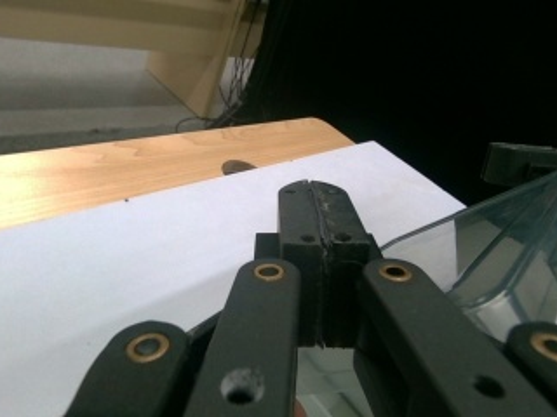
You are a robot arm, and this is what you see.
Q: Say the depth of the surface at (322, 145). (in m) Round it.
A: roughly 0.5 m
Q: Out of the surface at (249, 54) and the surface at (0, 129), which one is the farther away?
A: the surface at (249, 54)
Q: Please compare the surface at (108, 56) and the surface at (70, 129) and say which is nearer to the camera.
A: the surface at (70, 129)
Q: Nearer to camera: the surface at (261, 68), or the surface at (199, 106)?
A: the surface at (261, 68)
